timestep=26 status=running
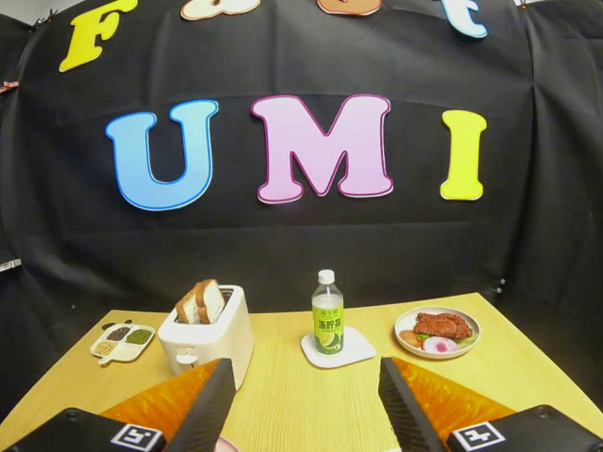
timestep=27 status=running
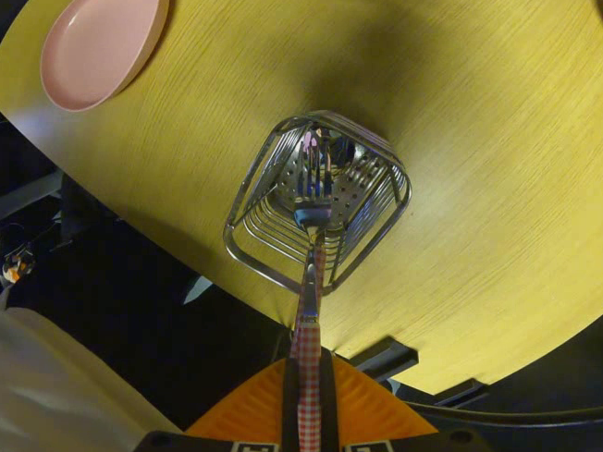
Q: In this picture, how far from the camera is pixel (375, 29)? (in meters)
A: 0.18
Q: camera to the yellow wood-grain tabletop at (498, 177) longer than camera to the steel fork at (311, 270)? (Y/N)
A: Y
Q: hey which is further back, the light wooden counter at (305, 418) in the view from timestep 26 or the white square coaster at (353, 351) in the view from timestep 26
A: white square coaster
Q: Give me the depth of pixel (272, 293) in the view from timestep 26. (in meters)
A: 0.87
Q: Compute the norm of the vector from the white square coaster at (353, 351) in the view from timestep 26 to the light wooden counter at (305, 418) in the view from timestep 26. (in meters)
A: 0.21
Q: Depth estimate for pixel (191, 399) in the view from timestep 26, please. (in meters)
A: 0.10
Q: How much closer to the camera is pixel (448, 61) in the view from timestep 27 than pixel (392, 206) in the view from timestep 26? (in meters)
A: 0.65
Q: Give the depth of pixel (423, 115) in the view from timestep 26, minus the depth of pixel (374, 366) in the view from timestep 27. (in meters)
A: 0.44
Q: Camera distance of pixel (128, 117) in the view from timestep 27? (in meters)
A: 0.26
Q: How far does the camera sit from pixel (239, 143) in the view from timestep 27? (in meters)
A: 0.25
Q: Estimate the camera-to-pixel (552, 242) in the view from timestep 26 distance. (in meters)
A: 0.75
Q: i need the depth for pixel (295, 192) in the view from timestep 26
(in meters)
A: 0.80
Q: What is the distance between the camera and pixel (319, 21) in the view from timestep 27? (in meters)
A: 0.18
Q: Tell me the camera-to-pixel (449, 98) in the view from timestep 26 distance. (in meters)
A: 0.75
